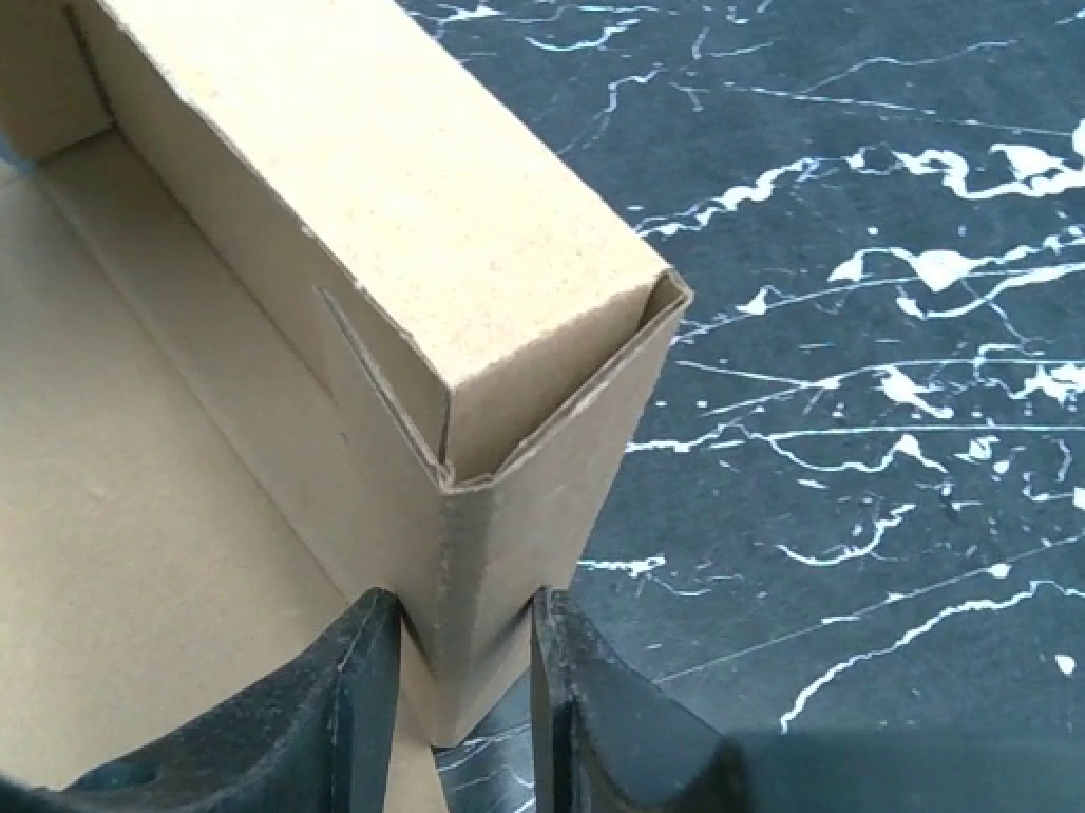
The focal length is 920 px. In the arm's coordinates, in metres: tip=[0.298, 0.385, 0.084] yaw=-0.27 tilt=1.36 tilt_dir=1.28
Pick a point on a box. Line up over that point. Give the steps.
Box: pixel (62, 414)
Going straight down, the gripper lands at: (460, 607)
Offset right in the image: about -0.099 m
Offset up in the image: about 0.073 m
Image right, in the arm's axes = (cos(yaw), sin(yaw)) = (cos(-0.27), sin(-0.27)) = (0.964, -0.267)
Image up, in the arm's axes = (-sin(yaw), cos(yaw)) = (0.267, 0.964)
Move = offset right * image right + offset up * image up = -0.099 * (0.964, -0.267) + 0.073 * (0.267, 0.964) = (-0.076, 0.097) m
New position = tip + move = (0.298, 0.385) + (-0.076, 0.097) = (0.222, 0.482) m
Length of the move = sqrt((-0.076)^2 + 0.097^2) = 0.123 m
Lined up before the move (within 0.02 m)? 0.123 >= 0.02, so no
